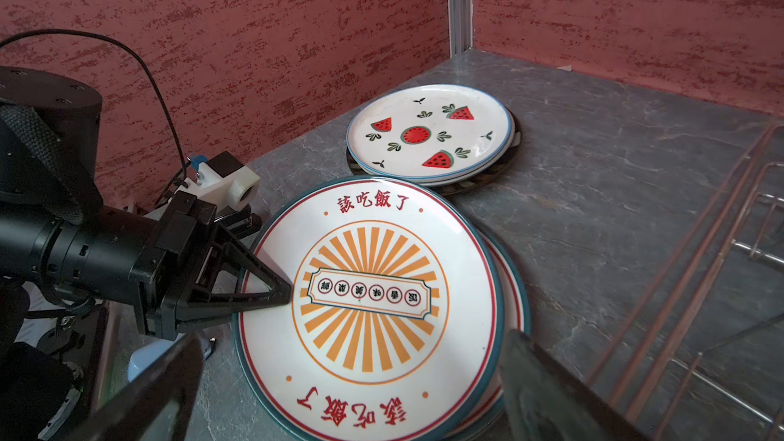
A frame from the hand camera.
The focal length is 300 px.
(1) Moving the dish rack @ (687, 372) horizontally to reach the white watermelon-print plate @ (429, 133): right or left?
[A] left
[B] right
Solution: A
(2) In the photo, compared with the white watermelon-print plate @ (429, 133), is the dish rack @ (687, 372) down or up?
[A] up
[B] down
Solution: B
(3) Relative to the camera, is the white watermelon-print plate @ (429, 133) closer or farther than the dish rack @ (687, 372)?
[A] farther
[B] closer
Solution: A
